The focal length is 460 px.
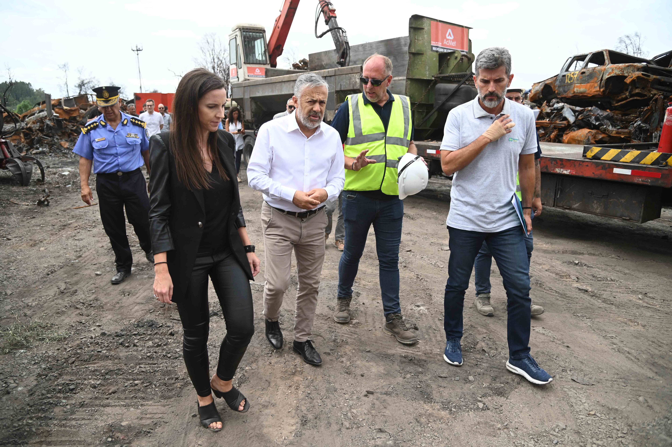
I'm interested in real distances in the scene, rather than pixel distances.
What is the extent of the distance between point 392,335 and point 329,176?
55.5 inches

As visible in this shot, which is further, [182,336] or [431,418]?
[182,336]

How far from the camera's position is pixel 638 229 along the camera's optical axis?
6.86m

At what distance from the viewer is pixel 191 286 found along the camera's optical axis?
2299 mm

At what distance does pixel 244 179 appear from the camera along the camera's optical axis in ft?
37.2

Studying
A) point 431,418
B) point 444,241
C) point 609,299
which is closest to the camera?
point 431,418

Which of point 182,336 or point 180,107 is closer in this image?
point 180,107

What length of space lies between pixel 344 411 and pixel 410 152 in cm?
193

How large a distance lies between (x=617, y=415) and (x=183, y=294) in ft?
8.31

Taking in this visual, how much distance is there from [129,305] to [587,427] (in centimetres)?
376

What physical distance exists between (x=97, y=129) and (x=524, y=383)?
4481 mm

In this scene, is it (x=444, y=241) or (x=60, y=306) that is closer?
(x=60, y=306)

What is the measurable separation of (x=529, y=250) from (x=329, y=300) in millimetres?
1832

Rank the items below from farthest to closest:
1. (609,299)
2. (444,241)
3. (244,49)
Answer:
(244,49) → (444,241) → (609,299)

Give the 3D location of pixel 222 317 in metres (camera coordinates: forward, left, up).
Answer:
(3.93, 0.98, -0.81)

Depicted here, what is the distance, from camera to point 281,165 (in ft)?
9.58

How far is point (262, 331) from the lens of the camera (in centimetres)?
369

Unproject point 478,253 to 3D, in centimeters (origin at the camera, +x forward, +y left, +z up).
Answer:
(386, -121, -26)

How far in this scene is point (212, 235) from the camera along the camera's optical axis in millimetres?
2355

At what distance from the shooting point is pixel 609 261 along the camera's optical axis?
17.6 ft

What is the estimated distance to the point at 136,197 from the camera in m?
4.81

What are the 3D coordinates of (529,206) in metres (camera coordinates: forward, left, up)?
(3.13, -1.33, 0.12)

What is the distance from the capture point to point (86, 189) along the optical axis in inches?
185
